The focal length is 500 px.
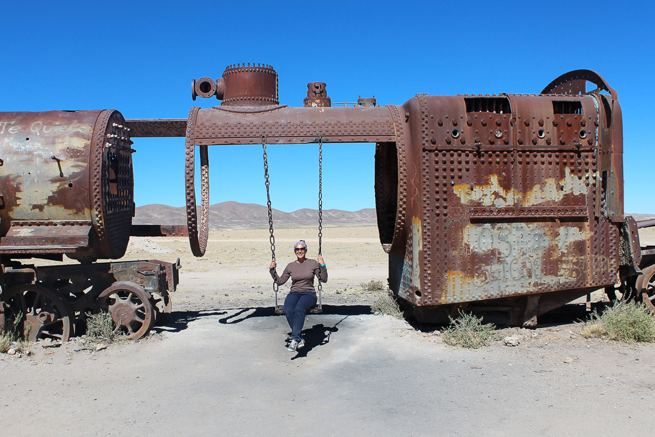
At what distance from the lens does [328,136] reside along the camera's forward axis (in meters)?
7.40

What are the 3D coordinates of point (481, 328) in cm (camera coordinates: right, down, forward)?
(221, 158, 719)

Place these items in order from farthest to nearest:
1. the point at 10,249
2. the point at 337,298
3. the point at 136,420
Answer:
the point at 337,298 → the point at 10,249 → the point at 136,420

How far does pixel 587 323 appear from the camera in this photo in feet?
24.1

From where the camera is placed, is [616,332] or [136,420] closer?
[136,420]

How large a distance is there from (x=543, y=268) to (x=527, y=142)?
180cm

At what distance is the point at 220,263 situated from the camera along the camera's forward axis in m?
21.6

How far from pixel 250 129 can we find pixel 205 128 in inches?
26.3

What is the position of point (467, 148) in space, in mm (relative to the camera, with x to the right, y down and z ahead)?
(1951, -972, 6914)

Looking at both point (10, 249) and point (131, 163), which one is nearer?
point (10, 249)

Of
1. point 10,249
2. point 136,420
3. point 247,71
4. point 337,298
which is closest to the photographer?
point 136,420

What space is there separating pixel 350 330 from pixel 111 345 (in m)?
3.47

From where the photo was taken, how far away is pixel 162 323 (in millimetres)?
8228

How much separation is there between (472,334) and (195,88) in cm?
582

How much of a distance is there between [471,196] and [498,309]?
5.94ft

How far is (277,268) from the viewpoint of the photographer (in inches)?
734

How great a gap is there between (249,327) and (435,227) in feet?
11.2

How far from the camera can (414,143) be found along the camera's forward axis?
23.2ft

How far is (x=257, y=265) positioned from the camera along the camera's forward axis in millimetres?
20758

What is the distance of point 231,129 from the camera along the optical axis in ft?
24.3

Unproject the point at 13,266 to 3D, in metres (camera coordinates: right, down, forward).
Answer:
(-4.57, 0.70, 7.26)

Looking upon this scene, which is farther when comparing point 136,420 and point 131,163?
point 131,163

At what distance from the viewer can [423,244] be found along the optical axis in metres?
6.89
